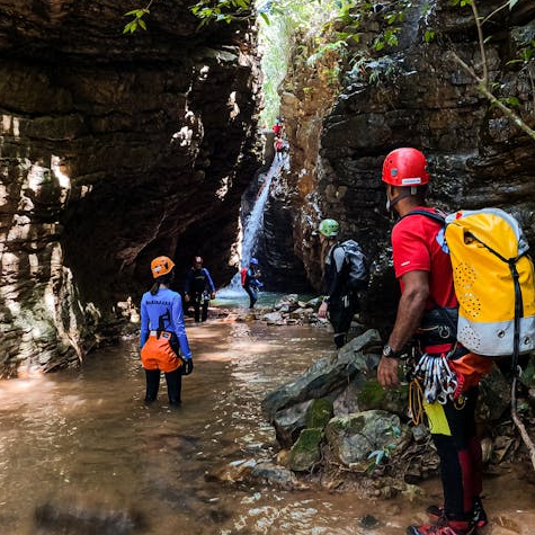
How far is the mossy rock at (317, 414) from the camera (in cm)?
485.2
